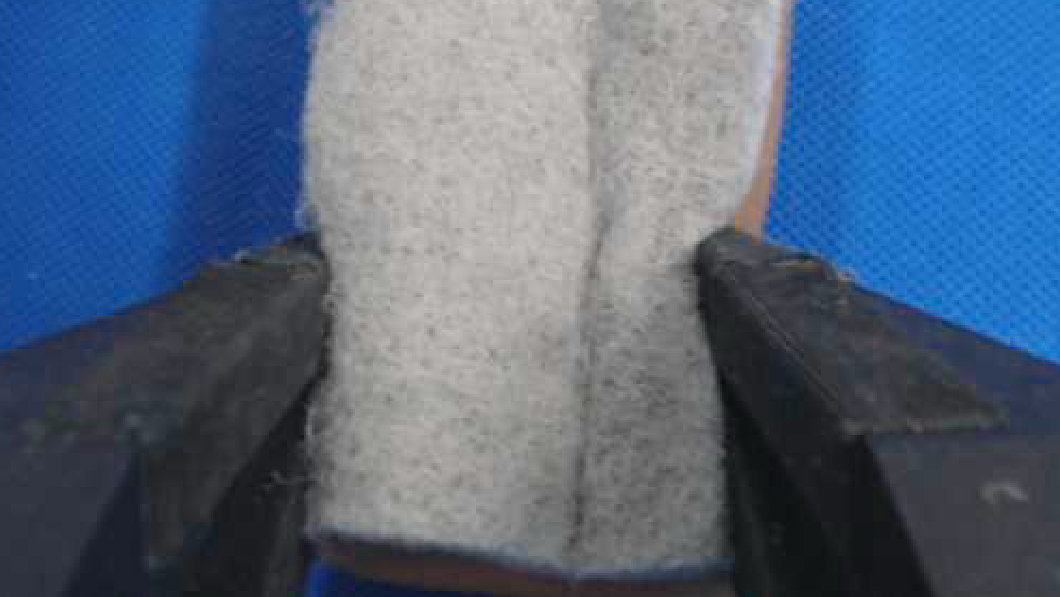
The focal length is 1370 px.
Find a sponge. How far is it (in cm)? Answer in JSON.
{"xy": [544, 50], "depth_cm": 15.2}
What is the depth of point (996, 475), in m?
0.089
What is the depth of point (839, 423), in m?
0.102
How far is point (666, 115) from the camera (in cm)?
15.2
